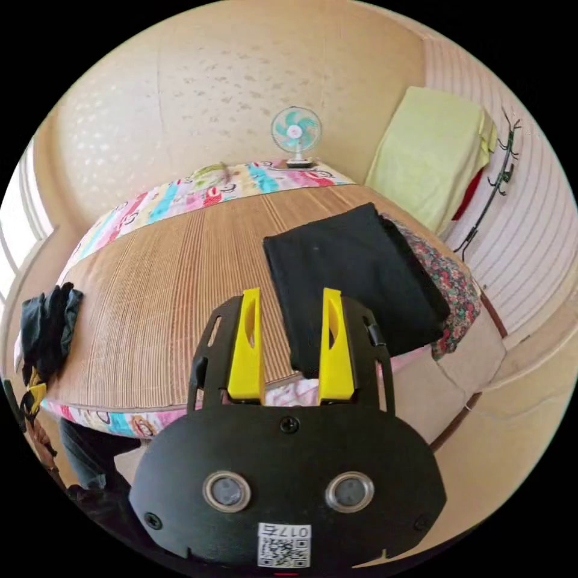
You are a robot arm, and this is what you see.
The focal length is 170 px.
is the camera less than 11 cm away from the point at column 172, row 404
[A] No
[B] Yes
A
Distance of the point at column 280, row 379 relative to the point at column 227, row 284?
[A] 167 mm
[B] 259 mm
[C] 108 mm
B
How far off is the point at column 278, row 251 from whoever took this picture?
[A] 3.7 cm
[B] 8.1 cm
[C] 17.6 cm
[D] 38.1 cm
D
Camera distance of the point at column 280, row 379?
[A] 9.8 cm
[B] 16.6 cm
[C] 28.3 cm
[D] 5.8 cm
C
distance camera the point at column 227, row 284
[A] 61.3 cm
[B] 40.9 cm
B
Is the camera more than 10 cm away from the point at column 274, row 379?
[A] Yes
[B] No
A
